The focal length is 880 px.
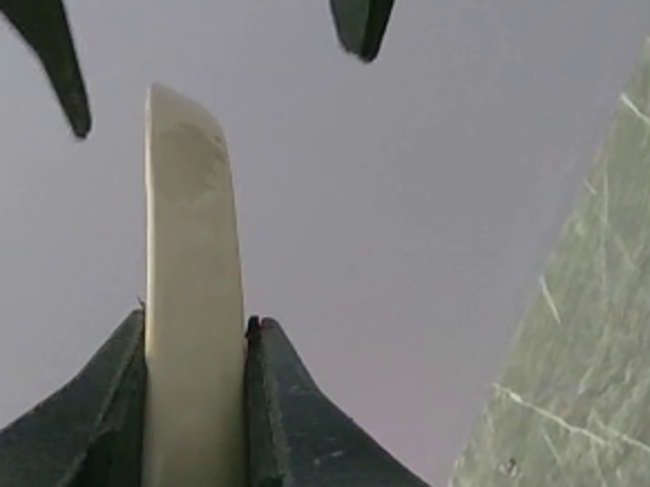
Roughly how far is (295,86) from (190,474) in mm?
567

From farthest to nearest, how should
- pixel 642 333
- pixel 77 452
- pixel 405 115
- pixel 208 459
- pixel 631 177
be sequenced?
pixel 405 115 → pixel 631 177 → pixel 642 333 → pixel 208 459 → pixel 77 452

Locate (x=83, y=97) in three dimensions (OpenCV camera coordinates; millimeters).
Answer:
(-57, -35, 202)

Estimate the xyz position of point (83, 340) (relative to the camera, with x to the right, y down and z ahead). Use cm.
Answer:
(-19.1, 7.7, 68.1)

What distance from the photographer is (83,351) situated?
2.240 ft

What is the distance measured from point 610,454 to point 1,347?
1.475 ft

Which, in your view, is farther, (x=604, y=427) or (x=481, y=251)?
(x=481, y=251)

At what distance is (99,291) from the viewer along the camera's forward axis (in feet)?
2.213

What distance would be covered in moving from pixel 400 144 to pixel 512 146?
8.6 centimetres

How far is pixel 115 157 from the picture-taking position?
2.145 ft

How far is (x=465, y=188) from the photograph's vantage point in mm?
687

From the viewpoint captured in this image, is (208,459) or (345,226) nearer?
(208,459)

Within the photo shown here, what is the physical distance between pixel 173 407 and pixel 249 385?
0.45 inches

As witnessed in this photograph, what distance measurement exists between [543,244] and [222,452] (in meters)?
0.615

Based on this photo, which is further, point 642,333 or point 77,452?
point 642,333

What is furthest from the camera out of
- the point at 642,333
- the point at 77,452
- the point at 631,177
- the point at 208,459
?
the point at 631,177

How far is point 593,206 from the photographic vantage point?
658mm

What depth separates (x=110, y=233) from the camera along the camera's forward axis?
2.186 feet

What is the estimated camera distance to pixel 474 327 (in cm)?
70.9

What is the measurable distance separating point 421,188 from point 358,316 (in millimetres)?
111

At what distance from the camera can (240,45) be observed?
2.129 feet

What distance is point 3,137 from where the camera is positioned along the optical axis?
0.641 metres

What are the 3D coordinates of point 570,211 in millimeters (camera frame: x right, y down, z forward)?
(186, -25, 687)
